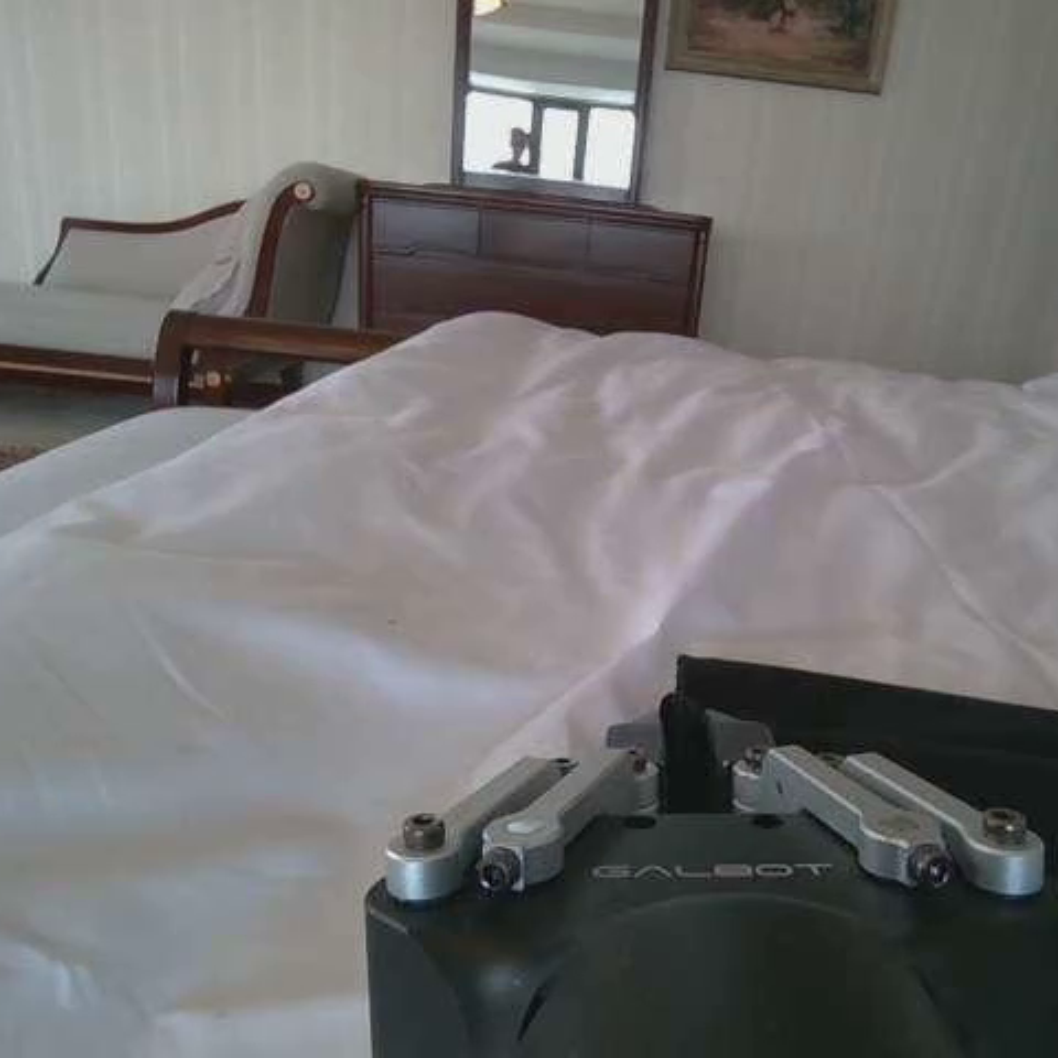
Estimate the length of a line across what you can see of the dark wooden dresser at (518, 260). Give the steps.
Real size ≈ 112.6 cm
Edges: (363, 258), (705, 264)
Size in pixels = √((705 - 363)² + (264 - 258)²) = 342 px
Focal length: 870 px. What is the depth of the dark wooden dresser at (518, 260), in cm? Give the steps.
Depth = focal length · real size / size in pixels = 870 · 112.6 / 342 = 286.4 cm
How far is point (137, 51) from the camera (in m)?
3.03
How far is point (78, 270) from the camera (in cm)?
312.3
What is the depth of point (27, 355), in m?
2.62
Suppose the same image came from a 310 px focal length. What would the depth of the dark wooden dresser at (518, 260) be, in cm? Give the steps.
Depth = focal length · real size / size in pixels = 310 · 112.6 / 342 = 102.1 cm
